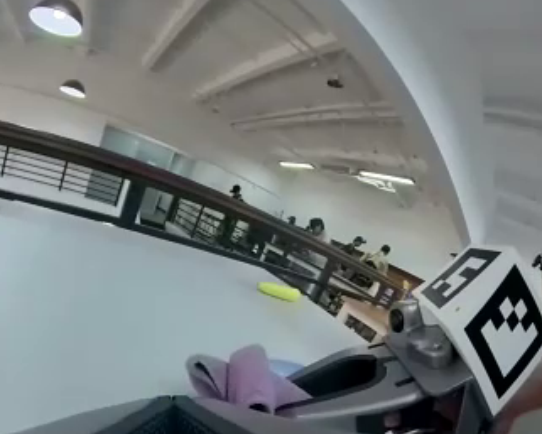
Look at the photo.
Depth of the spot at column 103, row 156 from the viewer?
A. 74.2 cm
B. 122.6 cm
A

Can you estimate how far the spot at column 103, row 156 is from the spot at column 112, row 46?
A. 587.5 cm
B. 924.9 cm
A

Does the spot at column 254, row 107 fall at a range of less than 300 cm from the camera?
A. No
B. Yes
A

